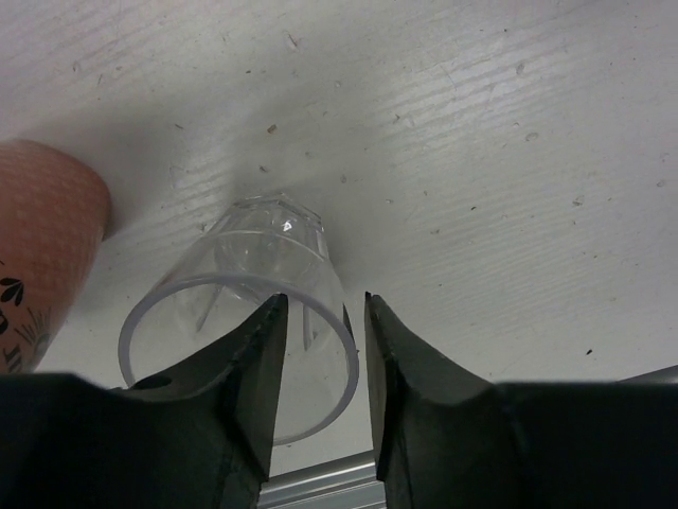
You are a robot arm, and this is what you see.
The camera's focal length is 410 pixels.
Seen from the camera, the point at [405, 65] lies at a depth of 5.4 in.
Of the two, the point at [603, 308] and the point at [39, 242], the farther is the point at [603, 308].
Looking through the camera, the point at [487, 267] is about 7.0 in away.
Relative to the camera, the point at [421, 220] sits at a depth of 6.5 in.
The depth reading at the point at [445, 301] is 7.4 in.
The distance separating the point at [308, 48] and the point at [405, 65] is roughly 1.3 in.
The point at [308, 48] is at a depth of 5.3 in.
